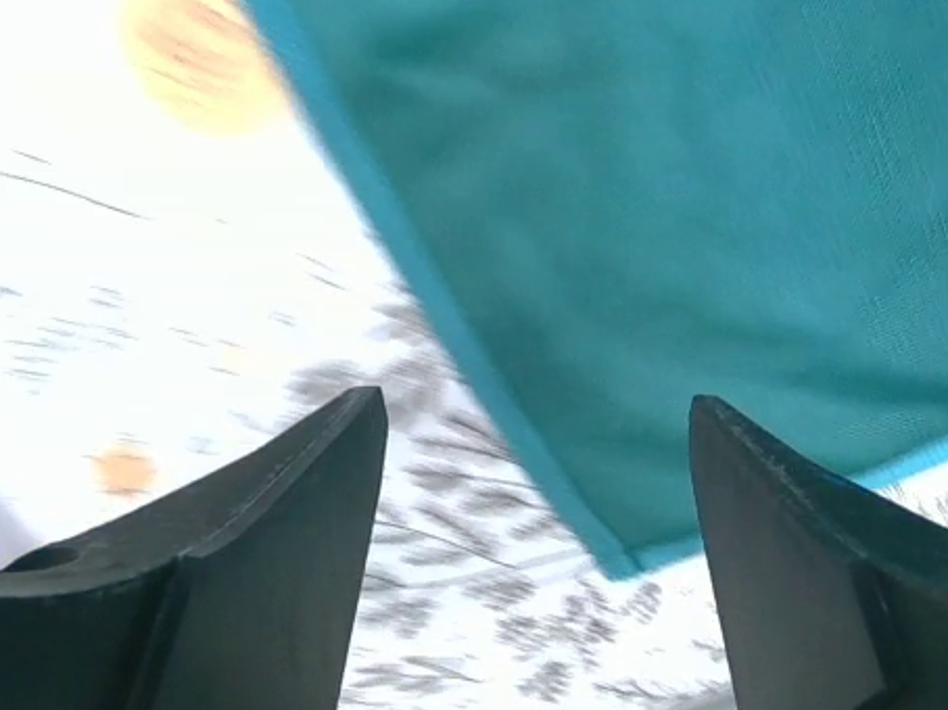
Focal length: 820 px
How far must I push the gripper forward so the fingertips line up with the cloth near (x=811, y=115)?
Approximately 6.5 centimeters.
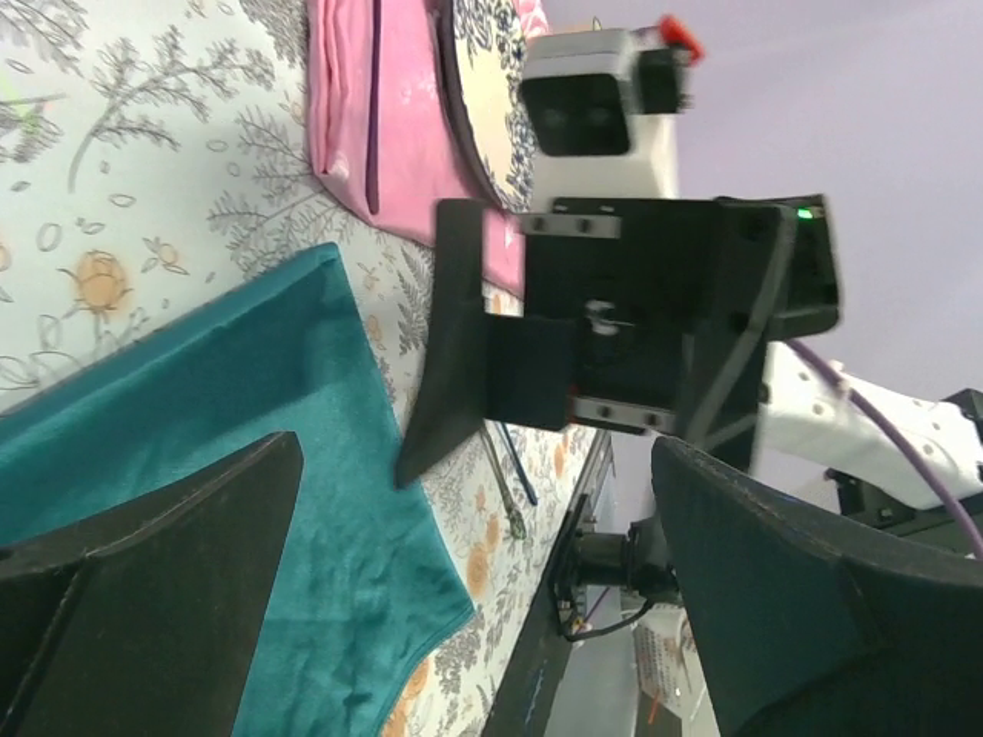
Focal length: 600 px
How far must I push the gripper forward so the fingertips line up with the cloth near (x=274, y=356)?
Approximately 9.0 centimeters.
